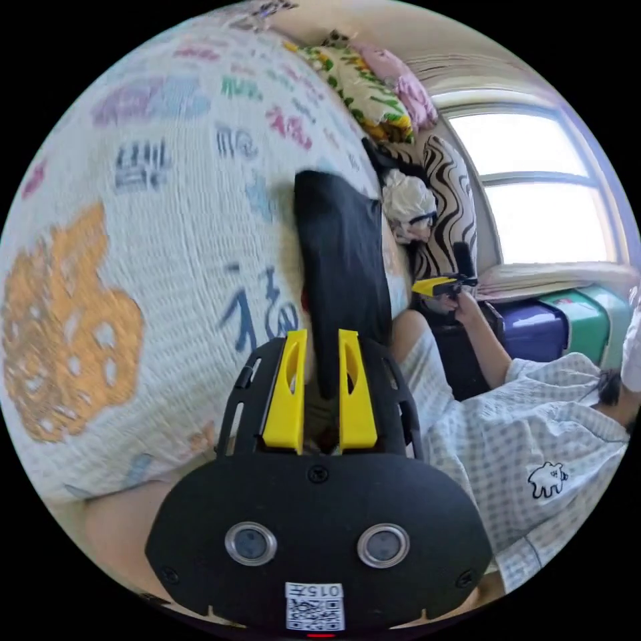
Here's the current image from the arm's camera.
Prompt: Where along the depth axis is pixel (266, 164), counting from the camera in cm? A rough figure will do. Digits only.
Response: 19

Prompt: Compare the depth of pixel (339, 493) and pixel (264, 245). Which is farther?
Response: pixel (264, 245)

Prompt: between pixel (255, 275) and pixel (459, 185) which is further from camera
Response: pixel (459, 185)

Prompt: How far is pixel (339, 493) from pixel (459, 185) in cm? A rough figure will do. Digits only.
Response: 107

Prompt: What's the distance to pixel (237, 346) from the camera position in cm? A rough figure will do. Digits only.
Response: 17

Prompt: How far does pixel (237, 346) sit from pixel (266, 164) in cm? A rough figure will do. Digits only.
Response: 24

Prompt: How far away does pixel (201, 444) sit from the point where this was shot in cm? A rough figure will do. Digits only.
Response: 13

